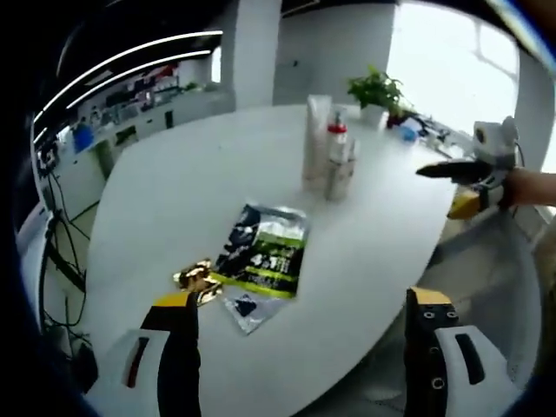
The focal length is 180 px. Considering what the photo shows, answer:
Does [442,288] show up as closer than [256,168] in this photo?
Yes

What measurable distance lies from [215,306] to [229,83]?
111.94 inches

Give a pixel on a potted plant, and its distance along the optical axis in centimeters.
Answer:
[375, 89], 78.9 centimeters

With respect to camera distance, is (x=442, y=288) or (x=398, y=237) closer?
(x=442, y=288)

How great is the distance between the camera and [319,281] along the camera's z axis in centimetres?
22.6

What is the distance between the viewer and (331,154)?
0.978 feet

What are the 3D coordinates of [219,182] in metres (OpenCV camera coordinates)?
(-0.168, -0.068, 0.375)

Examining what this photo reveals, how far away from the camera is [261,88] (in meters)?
2.329

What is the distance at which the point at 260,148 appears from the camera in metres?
0.517

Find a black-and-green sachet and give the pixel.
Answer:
(265,248)

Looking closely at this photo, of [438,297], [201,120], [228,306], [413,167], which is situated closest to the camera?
[438,297]

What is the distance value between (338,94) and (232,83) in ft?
5.120

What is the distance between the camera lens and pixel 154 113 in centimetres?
141.2

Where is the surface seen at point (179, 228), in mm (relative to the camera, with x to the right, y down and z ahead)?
(-201, 26, 271)

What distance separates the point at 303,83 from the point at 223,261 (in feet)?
10.582

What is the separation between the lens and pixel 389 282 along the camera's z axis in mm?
224

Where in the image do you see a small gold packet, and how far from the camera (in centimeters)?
(195, 280), 20.9 centimeters

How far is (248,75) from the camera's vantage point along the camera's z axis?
2.037 metres

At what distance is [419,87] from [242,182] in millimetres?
2432

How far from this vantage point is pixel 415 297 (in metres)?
0.082
